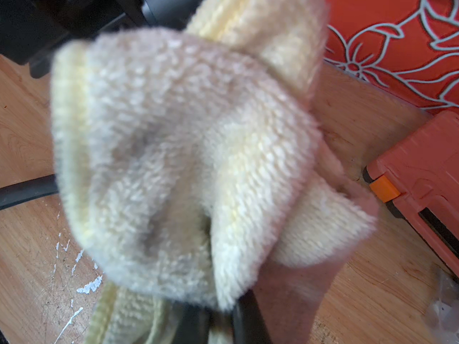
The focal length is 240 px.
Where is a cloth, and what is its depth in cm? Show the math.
Position in the image: (205, 149)
Edge pixels: (57, 182), (316, 123)
Size in the image = √((316 - 57)² + (182 - 123)²) = 266 px
Real size ≈ 6.5 cm
Distance from the camera = focal length · real size / size in the image = 240 · 6.5 / 266 = 5.9 cm
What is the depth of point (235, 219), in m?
0.066
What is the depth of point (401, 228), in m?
0.389
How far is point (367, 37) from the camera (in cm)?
48.1
